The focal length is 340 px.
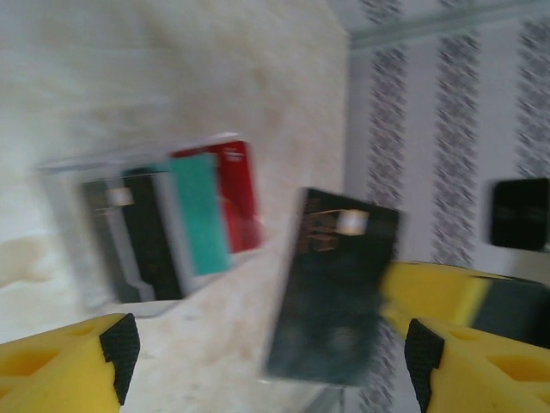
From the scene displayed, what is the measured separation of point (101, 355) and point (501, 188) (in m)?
0.226

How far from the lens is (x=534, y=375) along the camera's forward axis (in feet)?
0.224

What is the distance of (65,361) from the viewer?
0.212 ft

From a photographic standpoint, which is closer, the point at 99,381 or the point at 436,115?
the point at 99,381

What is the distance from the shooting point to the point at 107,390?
0.259ft

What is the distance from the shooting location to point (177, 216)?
0.216m

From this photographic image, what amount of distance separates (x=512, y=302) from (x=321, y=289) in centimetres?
8.4

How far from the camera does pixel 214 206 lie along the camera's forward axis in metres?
0.235

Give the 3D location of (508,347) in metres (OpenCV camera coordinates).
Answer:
(0.052, 0.030, 0.072)

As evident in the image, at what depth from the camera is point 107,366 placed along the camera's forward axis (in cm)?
7.9

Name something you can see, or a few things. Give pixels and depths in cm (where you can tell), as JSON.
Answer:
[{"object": "clear tray", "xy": [64, 232]}, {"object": "dark card", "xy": [332, 297], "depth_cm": 15.1}, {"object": "dark cards", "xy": [143, 245], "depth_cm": 21.1}, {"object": "black block", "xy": [521, 212], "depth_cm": 19.1}]

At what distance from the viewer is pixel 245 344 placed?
395mm

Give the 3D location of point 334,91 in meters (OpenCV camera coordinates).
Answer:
(0.124, -0.224, 0.641)

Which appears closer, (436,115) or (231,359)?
(231,359)

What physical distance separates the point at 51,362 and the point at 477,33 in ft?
2.725

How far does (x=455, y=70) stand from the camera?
669mm

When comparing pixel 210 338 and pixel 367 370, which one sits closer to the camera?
pixel 367 370

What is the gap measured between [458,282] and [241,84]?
306 mm
